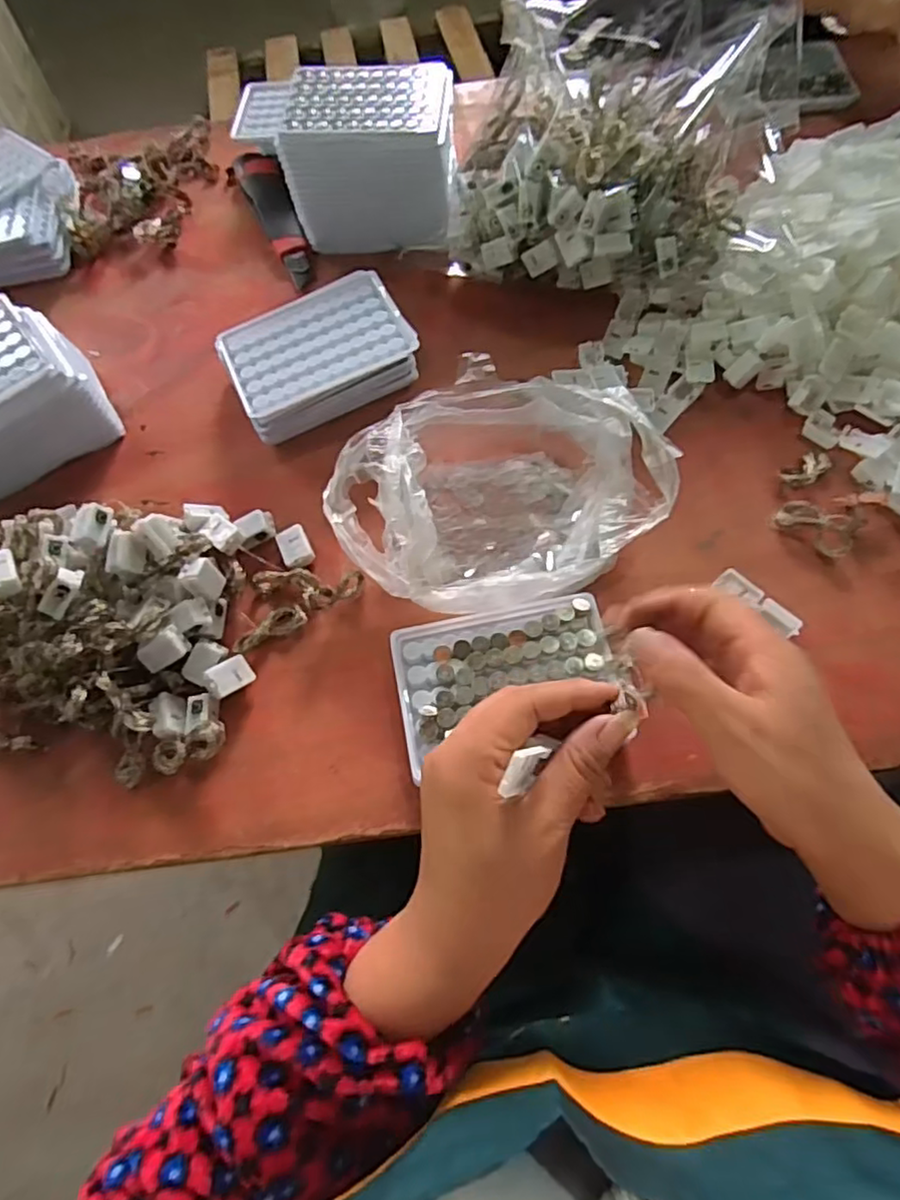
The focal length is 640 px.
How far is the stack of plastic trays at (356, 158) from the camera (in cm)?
53.8
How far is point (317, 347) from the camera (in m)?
0.466
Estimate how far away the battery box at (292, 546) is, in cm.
44.2
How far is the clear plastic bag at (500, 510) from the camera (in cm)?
42.5
